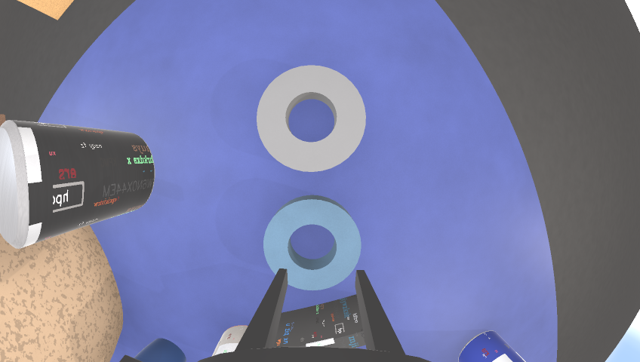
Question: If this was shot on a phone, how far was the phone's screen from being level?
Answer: 5 deg

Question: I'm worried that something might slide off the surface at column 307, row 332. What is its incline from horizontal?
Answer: 90 deg

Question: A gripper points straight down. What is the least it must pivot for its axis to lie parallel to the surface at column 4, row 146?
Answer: 90 deg

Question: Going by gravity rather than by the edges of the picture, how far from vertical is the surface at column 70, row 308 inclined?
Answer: 11 deg

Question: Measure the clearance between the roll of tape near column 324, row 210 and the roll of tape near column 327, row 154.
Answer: 1.7 centimeters

